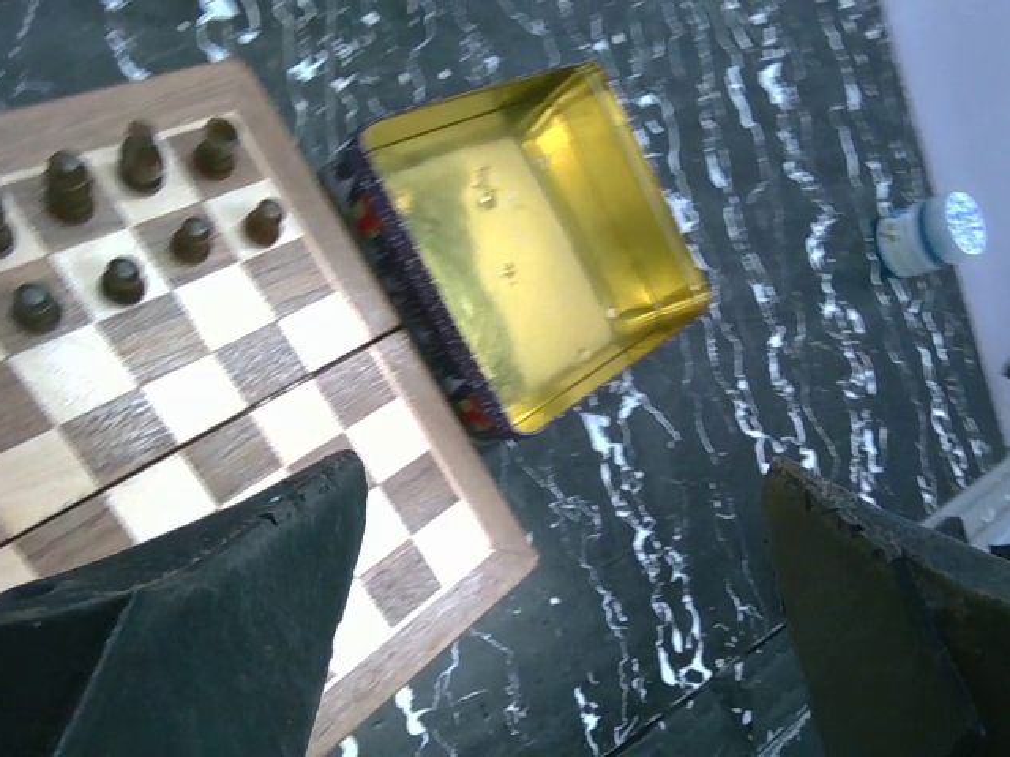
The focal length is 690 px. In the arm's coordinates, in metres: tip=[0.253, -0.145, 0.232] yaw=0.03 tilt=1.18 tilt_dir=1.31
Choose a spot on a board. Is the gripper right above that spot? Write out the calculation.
Board: at (112, 425)
Where the gripper would land: (299, 498)
Error right in the image ≈ -0.079 m
Error up in the image ≈ 0.024 m
Image right, in the arm's axes = (cos(yaw), sin(yaw)) = (cos(0.03), sin(0.03)) = (1.000, 0.030)
Image up, in the arm's axes = (-sin(yaw), cos(yaw)) = (-0.030, 1.000)
Move = error right · image right + error up · image up = -0.079 · (1.000, 0.030) + 0.024 · (-0.030, 1.000) = (-0.080, 0.022) m
Goal = tip + move = (0.253, -0.145) + (-0.080, 0.022) = (0.173, -0.123) m
Distance to move = √((-0.080)² + 0.022²) = 0.083 m
Lined up (within 0.02 m)? 0.083 ≥ 0.02, so no
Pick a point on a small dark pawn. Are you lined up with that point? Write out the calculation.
Small dark pawn: at (122, 279)
Where the gripper would land: (299, 498)
Error right in the image ≈ -0.084 m
Error up in the image ≈ 0.077 m
Image right, in the arm's axes = (cos(yaw), sin(yaw)) = (cos(0.03), sin(0.03)) = (1.000, 0.030)
Image up, in the arm's axes = (-sin(yaw), cos(yaw)) = (-0.030, 1.000)
Move = error right · image right + error up · image up = -0.084 · (1.000, 0.030) + 0.077 · (-0.030, 1.000) = (-0.086, 0.074) m
Goal = tip + move = (0.253, -0.145) + (-0.086, 0.074) = (0.167, -0.071) m
Distance to move = √((-0.086)² + 0.074²) = 0.113 m
Lined up (within 0.02 m)? 0.113 ≥ 0.02, so no
